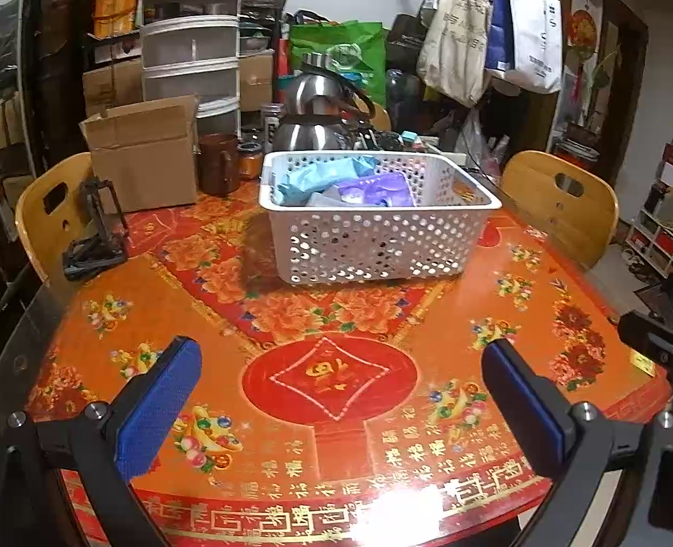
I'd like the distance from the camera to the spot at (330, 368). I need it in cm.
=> The spot at (330, 368) sits about 33.9 cm away.
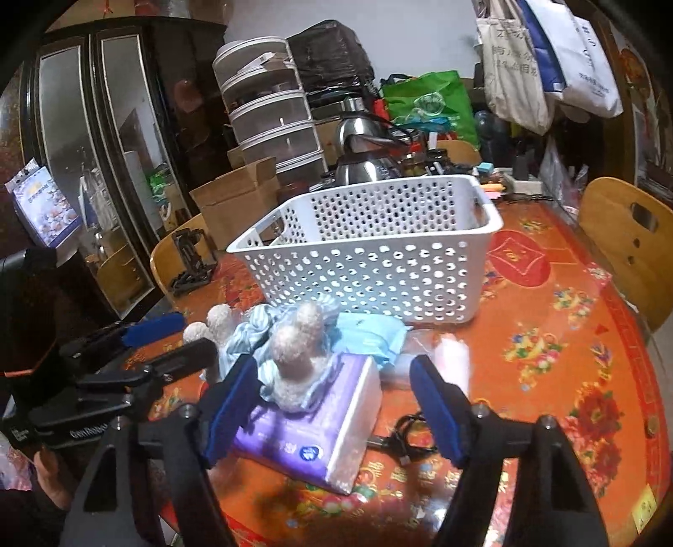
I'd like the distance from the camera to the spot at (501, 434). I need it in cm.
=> The spot at (501, 434) sits about 6.1 cm away.
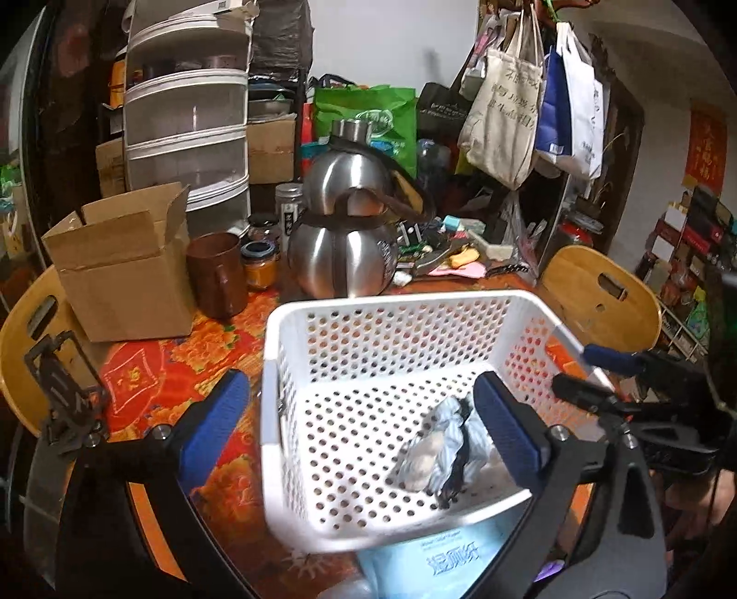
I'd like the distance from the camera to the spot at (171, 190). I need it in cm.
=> The spot at (171, 190) sits about 33.4 cm away.
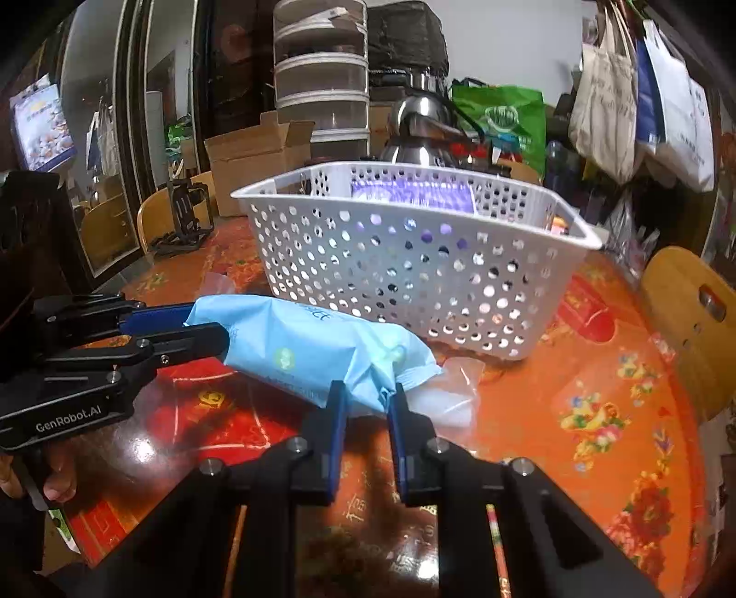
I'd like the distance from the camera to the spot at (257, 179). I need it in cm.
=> The spot at (257, 179) sits about 50.4 cm away.
